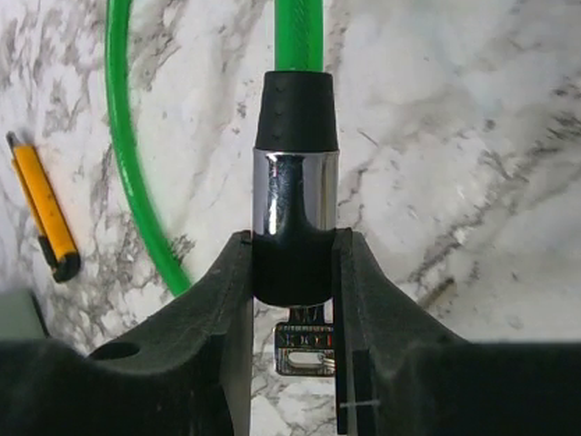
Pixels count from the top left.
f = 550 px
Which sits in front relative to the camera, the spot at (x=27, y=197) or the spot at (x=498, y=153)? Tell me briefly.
Looks like the spot at (x=498, y=153).
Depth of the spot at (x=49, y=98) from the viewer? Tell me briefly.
Roughly 45.6 cm from the viewpoint.
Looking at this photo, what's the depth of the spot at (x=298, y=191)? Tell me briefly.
About 13.1 cm from the camera.
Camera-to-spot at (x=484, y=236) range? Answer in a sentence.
The camera is 20.4 cm from the spot at (x=484, y=236).
